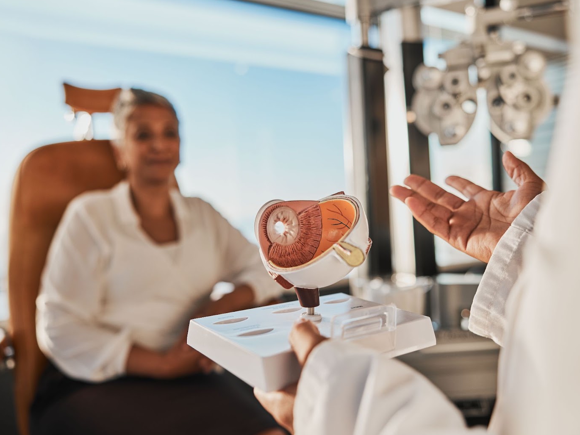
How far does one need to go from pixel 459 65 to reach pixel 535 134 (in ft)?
2.69

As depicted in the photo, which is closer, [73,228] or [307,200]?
[307,200]

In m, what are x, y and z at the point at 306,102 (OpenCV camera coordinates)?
(0.06, -0.40, 1.68)

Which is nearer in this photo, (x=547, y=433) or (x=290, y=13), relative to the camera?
(x=547, y=433)

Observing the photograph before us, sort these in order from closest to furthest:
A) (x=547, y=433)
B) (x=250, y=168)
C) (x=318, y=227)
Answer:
(x=547, y=433) < (x=318, y=227) < (x=250, y=168)

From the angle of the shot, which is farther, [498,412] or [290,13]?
[290,13]

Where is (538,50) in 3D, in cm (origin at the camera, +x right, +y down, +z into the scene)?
(111, -75, 211)

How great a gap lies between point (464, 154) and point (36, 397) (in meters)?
1.64

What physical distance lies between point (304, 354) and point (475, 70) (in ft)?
3.28

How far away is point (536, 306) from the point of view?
26cm

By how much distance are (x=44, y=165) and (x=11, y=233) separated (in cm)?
17

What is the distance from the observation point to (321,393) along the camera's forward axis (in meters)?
0.32

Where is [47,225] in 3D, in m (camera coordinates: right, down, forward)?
(-0.56, 0.02, 1.13)

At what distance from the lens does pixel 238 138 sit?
1.57m

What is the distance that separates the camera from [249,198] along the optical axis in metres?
1.57

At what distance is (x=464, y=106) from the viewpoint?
1088 mm

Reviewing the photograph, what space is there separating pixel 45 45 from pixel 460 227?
1.26m

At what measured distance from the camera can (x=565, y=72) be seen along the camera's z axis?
79.2 inches

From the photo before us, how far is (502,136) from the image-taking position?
110cm

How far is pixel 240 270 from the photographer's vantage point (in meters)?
1.10

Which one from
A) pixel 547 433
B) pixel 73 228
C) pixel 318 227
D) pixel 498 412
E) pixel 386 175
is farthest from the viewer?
pixel 386 175

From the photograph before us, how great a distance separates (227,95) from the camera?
1570 mm

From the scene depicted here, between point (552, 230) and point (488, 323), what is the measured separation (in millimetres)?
207
